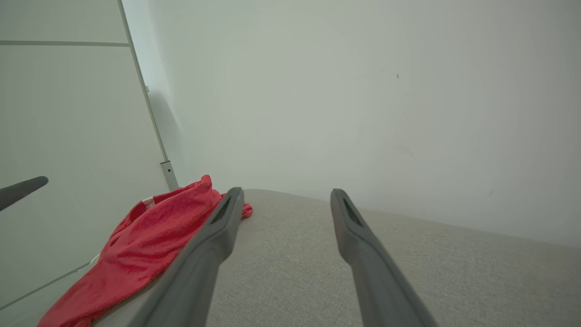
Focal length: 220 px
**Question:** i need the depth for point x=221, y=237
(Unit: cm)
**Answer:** 8 cm

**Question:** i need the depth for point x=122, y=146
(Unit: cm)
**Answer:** 95 cm

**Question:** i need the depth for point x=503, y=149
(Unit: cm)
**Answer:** 38 cm

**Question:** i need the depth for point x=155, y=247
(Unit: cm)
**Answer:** 31 cm

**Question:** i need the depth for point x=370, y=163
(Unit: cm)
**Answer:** 54 cm

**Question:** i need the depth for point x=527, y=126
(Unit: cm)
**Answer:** 35 cm

